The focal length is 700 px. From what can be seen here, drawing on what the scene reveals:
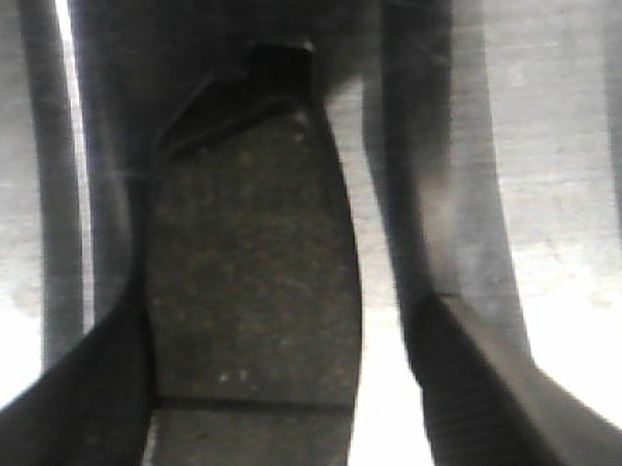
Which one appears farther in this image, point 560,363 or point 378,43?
point 560,363

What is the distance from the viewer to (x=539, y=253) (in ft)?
0.384

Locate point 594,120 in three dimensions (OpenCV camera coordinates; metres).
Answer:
(0.043, -0.017, 0.107)

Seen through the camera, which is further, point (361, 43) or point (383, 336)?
point (383, 336)

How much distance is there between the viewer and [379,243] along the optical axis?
116 mm

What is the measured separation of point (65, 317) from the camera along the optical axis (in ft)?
0.401

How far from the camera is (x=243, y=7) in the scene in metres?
0.099

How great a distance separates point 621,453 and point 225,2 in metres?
0.075

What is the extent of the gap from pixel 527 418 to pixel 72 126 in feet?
0.251

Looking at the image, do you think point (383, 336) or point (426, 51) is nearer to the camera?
point (426, 51)

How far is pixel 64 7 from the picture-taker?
0.099 metres

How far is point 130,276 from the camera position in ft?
0.406

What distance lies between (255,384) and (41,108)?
53mm

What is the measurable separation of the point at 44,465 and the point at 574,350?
0.089m

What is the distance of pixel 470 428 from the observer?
98 millimetres

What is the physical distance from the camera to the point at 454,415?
103 millimetres

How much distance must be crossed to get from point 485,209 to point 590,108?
2.2 centimetres

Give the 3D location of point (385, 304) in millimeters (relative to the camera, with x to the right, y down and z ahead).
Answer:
(13, 12, 122)

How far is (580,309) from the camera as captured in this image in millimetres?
121

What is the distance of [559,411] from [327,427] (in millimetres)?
37

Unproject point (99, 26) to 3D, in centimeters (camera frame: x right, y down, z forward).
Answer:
(-3.1, -3.1, 10.0)
